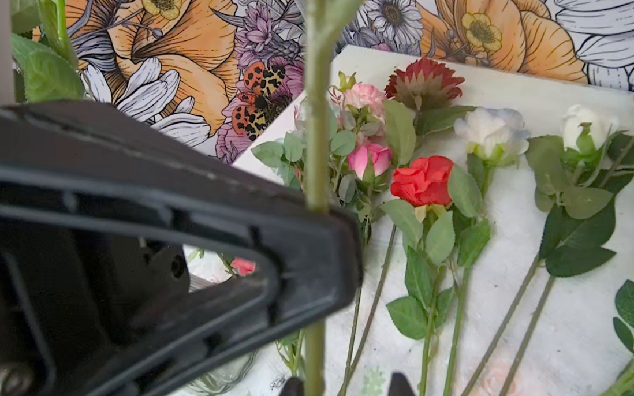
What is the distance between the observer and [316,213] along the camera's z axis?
73mm

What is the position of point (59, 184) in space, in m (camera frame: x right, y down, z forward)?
(-0.043, -0.002, 0.068)

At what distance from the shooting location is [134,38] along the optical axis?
1.999ft

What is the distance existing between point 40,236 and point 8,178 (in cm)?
1.9

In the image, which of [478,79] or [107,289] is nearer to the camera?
[107,289]

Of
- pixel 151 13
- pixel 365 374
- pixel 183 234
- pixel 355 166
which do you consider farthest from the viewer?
pixel 151 13

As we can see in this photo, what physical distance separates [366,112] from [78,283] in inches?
18.12

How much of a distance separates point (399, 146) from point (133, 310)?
40.4 centimetres

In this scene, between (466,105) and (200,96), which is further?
(200,96)

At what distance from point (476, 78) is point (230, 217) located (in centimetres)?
53.9

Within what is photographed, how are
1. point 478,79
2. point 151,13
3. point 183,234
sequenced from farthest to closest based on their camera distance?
point 151,13 → point 478,79 → point 183,234

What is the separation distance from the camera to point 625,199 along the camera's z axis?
0.343 metres

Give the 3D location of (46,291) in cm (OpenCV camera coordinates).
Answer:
(-5.4, 1.7, 8.3)

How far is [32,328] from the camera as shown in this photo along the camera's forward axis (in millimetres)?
82

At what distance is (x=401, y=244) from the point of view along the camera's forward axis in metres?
0.430

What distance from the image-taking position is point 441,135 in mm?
492

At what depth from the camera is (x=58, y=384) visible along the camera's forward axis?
0.279 feet

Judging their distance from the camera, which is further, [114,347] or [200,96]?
[200,96]

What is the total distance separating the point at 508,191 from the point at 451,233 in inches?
3.54

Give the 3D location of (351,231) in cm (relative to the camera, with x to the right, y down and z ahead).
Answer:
(0.7, 0.6, 7.2)

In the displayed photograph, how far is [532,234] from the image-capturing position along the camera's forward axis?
14.37 inches

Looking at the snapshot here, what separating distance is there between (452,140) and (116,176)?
0.461 metres

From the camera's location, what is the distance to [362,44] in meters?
0.762
